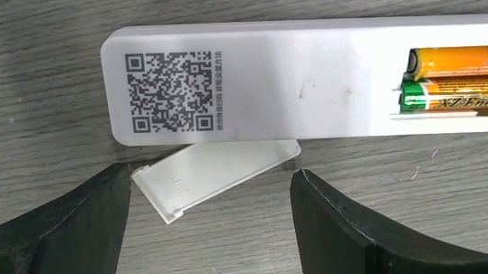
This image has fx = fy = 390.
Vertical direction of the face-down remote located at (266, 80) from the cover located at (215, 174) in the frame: up
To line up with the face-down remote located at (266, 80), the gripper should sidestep right.
